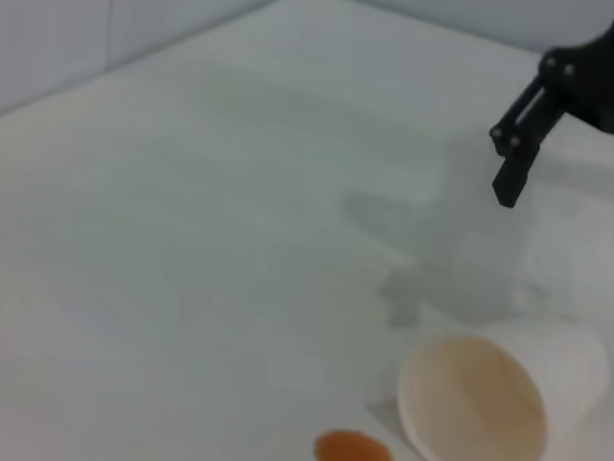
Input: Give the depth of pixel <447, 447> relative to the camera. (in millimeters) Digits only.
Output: 394
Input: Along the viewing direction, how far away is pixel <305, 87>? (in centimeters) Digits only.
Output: 73.5
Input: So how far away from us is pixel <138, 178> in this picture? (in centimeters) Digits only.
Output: 55.2
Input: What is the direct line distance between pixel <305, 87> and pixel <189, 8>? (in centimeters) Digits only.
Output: 13.4
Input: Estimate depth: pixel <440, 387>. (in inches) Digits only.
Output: 16.2
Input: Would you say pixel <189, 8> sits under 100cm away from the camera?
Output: yes
